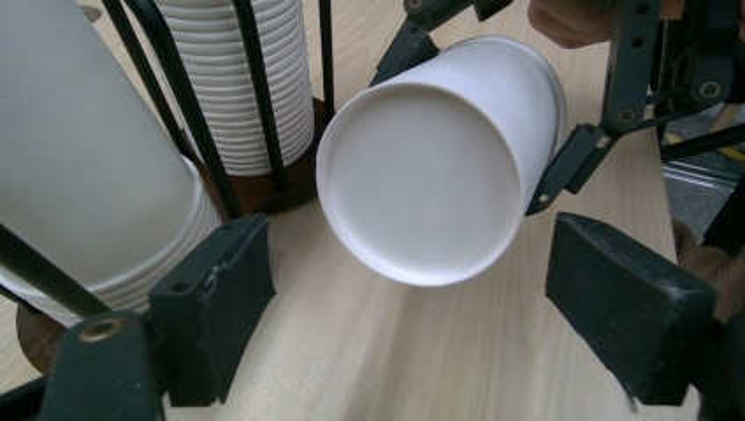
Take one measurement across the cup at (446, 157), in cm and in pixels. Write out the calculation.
True size ≈ 5.0 cm
Endpoints: (402, 73), (498, 257)
Apparent size = √((498 − 402)² + (257 − 73)²) = 208 px
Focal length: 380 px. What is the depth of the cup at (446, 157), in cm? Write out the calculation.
Distance = focal length × true size / apparent size = 380 × 5.0 / 208 = 9.1 cm
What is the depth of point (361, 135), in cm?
9.9
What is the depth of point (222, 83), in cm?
17.2
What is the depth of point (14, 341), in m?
0.170
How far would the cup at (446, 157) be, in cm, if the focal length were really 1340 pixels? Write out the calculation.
Distance = focal length × true size / apparent size = 1340 × 5.0 / 208 = 32.2 cm
